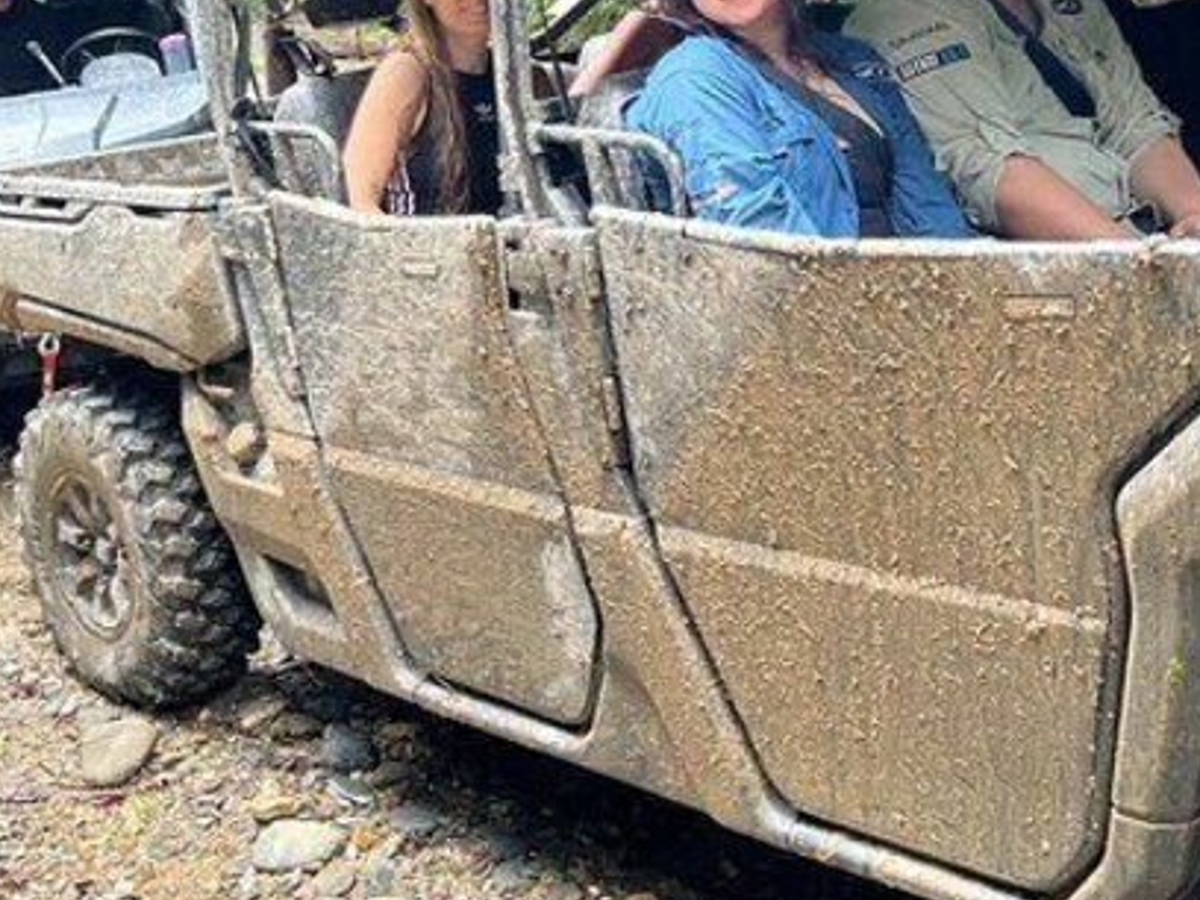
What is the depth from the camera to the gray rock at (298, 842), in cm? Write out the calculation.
Opposite edges: (252, 846), (344, 846)
Actual size across the line of sight ≈ 17.0 cm
Apparent size = 344 − 252 = 92 px
Focal length ≈ 2040 px
Depth = focal length × actual size ÷ apparent size = 2040 × 17.0 ÷ 92 = 377.0 cm
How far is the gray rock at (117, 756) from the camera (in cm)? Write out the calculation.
Opposite edges: (76, 749), (156, 749)
Actual size across the line of sight ≈ 16.8 cm
Apparent size = 156 − 76 = 80 px
Depth = focal length × actual size ÷ apparent size = 2040 × 16.8 ÷ 80 = 428.4 cm
